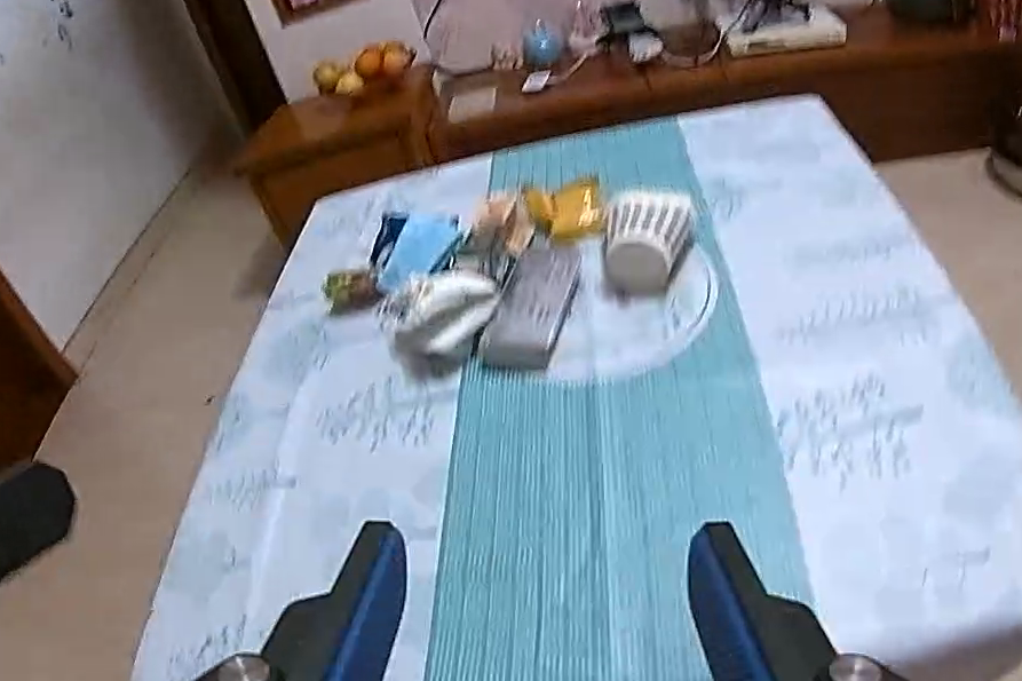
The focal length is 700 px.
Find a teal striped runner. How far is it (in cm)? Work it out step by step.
Position in the image: (578, 488)
Edge pixels: (448, 490), (788, 493)
Apparent span = sqrt((788 - 448)**2 + (493 - 490)**2) = 340 px
Real span ~ 22.9 cm
Depth = focal length * real span / apparent span = 700 * 22.9 / 340 = 47.1 cm
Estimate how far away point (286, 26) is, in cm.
175.8
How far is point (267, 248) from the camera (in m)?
2.288
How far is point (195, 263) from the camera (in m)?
2.378
